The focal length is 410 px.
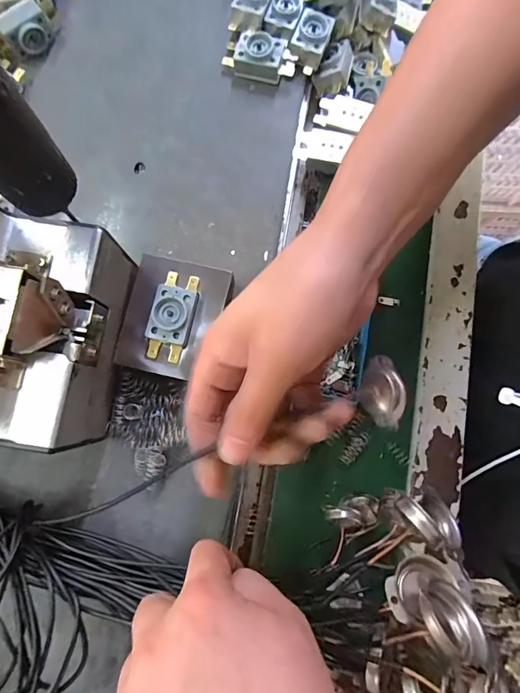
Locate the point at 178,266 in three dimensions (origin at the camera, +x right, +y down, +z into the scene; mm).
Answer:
(-57, -57, 285)

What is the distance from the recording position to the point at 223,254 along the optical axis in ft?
1.024

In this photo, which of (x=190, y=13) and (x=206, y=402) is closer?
(x=206, y=402)

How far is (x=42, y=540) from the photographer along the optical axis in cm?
25.1

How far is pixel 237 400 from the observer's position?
19.7cm

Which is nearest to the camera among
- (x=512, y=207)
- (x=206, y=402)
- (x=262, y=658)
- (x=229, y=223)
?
(x=262, y=658)

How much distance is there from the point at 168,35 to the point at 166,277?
224mm

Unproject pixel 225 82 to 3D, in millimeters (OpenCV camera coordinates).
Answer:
(-29, -220, 331)

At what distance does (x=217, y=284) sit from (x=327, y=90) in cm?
20.9

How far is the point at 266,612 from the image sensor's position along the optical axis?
178 millimetres

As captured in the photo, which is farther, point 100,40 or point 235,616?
point 100,40

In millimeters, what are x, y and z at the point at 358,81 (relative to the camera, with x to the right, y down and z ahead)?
(84, -226, 340)

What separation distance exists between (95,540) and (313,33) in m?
0.401

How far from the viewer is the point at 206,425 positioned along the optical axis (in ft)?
0.711

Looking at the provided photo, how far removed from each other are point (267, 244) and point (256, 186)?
0.168 ft

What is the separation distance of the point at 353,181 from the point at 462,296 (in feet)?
0.674

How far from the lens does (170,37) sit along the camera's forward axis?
1.101ft

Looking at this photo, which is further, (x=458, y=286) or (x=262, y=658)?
(x=458, y=286)

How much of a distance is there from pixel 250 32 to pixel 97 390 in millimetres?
297

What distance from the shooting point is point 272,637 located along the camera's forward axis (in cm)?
16.7

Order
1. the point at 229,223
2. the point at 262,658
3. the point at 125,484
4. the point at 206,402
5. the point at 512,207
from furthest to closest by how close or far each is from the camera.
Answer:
1. the point at 512,207
2. the point at 229,223
3. the point at 125,484
4. the point at 206,402
5. the point at 262,658

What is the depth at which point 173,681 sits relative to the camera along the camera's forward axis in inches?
6.08

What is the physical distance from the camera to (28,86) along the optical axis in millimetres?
326
